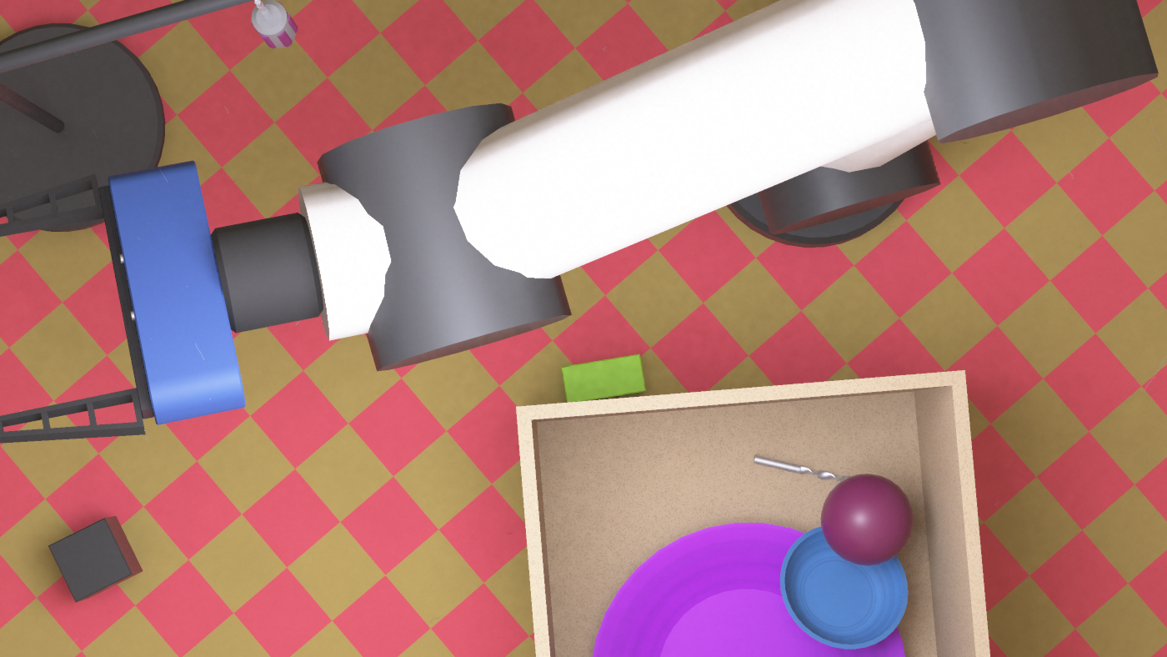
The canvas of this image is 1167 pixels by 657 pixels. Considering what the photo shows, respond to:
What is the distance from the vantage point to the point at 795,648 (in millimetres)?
1603

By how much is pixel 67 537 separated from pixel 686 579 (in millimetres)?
391

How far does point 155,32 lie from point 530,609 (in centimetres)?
44.5

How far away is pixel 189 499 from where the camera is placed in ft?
5.30

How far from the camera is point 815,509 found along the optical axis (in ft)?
5.29

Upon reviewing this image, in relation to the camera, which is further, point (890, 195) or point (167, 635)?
point (167, 635)

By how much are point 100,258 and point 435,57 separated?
25.3 centimetres

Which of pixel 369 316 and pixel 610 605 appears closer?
pixel 369 316

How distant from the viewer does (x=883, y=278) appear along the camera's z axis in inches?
63.82

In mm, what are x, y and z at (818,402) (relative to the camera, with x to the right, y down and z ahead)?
(151, 47, 1614)

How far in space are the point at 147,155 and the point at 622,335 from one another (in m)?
0.33

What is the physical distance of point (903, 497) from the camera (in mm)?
1538

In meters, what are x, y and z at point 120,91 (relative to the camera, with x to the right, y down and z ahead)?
(-0.298, -0.152, 1.613)

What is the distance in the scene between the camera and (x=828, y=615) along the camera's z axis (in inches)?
61.72

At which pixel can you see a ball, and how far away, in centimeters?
[867, 519], 152.3 centimeters

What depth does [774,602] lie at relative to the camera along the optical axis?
1605mm

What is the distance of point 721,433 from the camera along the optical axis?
5.294ft

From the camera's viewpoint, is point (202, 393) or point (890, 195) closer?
point (202, 393)
